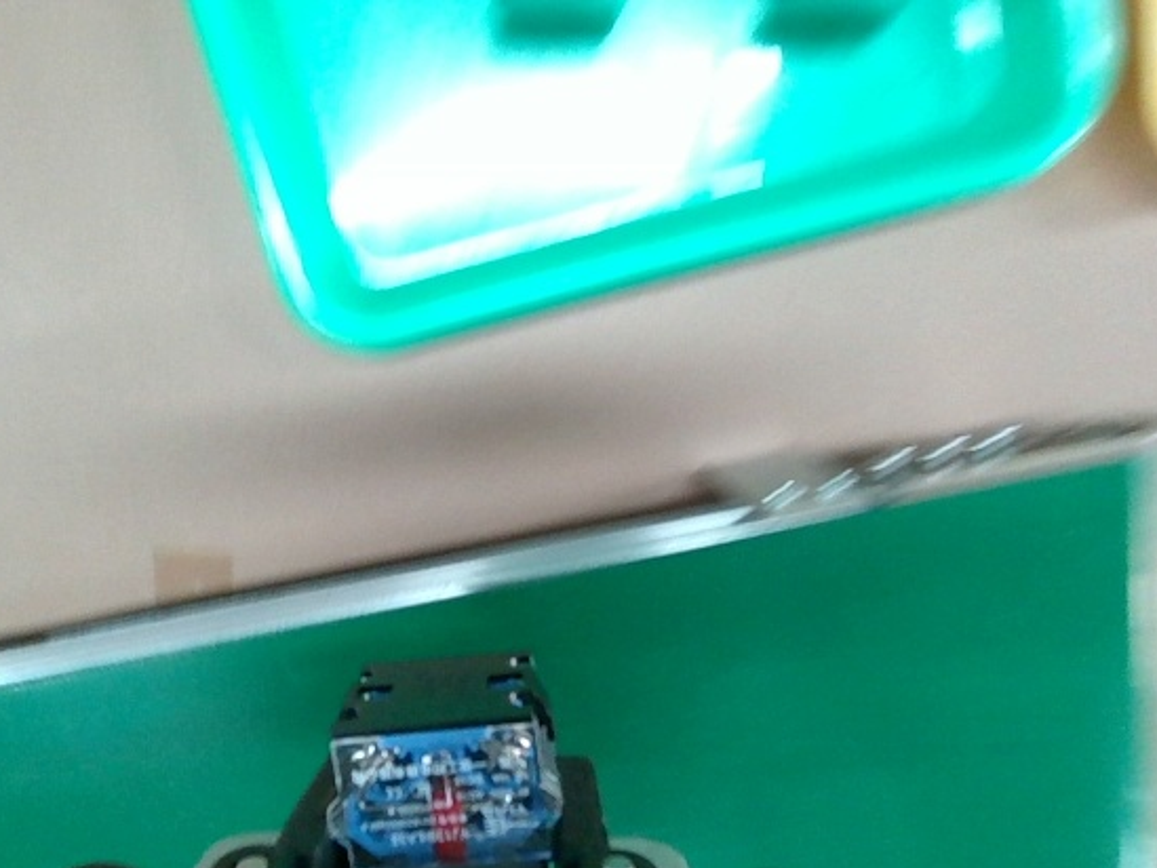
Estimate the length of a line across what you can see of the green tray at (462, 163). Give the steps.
Actual size ≈ 23.5 cm
Opposite edges: (245, 174), (1033, 174)
Size in the image = 1033 - 245 = 788 px
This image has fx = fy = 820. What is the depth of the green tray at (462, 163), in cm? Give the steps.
Depth = focal length · actual size / size in the image = 820 · 23.5 / 788 = 24.5 cm
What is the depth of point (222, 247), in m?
0.269
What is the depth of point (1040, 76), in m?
0.241
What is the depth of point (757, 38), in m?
0.252
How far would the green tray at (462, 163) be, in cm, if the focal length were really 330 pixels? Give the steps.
Depth = focal length · actual size / size in the image = 330 · 23.5 / 788 = 9.8 cm
